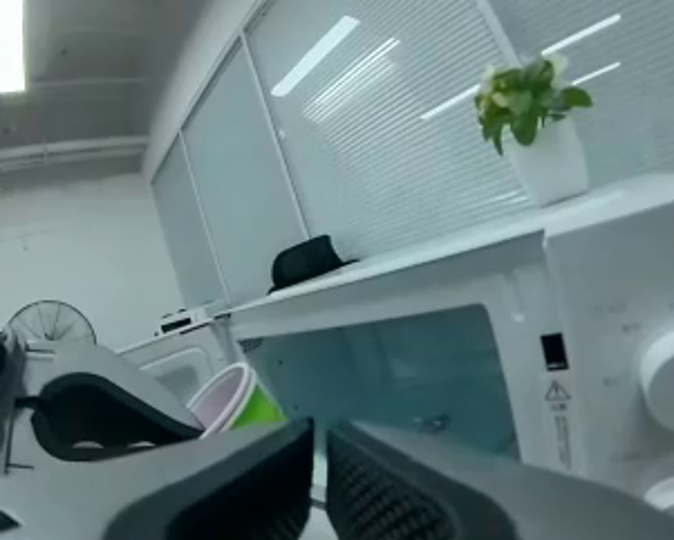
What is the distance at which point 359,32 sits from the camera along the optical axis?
1106mm

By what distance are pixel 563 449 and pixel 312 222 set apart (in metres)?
1.43

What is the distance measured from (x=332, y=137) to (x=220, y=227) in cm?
116.4

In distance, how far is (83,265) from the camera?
262.5 centimetres

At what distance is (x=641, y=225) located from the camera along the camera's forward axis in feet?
0.34

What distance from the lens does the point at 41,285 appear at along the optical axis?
239.5 cm

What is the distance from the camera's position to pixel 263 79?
1524 millimetres

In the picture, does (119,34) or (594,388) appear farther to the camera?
(119,34)

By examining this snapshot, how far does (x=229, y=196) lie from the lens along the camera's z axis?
1985 mm

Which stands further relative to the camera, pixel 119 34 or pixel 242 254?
pixel 119 34

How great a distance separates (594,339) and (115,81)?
3.49 metres

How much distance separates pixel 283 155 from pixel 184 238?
1.52 meters

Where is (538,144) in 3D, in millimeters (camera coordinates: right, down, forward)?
(173, -105, 252)

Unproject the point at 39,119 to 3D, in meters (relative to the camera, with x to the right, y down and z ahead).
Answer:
(-2.840, -1.399, 2.379)

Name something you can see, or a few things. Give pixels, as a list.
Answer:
- cup (227, 395)

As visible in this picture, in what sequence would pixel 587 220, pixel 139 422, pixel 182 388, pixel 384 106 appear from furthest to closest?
pixel 384 106 → pixel 182 388 → pixel 139 422 → pixel 587 220

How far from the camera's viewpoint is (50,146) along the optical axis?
2.29 meters

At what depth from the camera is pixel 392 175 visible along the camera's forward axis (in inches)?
46.75
